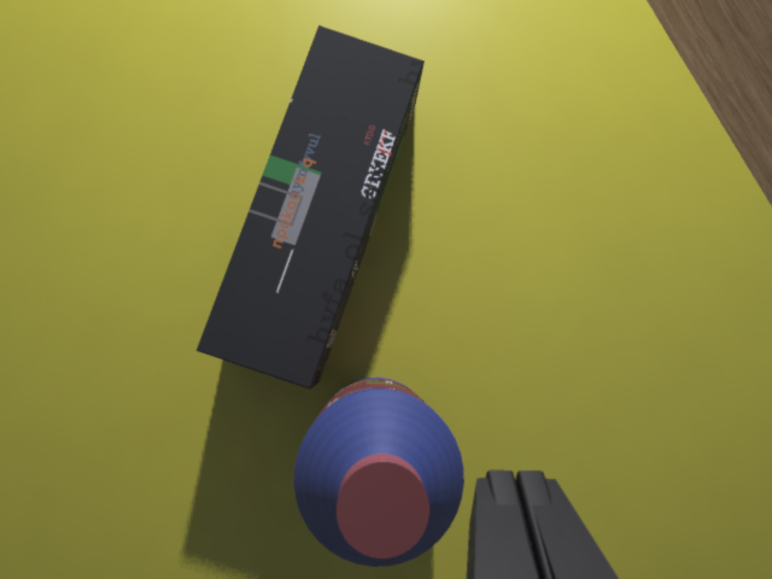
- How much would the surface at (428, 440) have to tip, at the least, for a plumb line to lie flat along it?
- ~38 deg
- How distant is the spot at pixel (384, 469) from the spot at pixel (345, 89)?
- ~8 inches
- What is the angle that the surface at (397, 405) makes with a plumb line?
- ~38 deg
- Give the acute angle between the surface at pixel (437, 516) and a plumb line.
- ~38 deg
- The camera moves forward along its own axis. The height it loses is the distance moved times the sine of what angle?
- ~83 deg
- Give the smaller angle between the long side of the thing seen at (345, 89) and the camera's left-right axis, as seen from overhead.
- ~71 deg
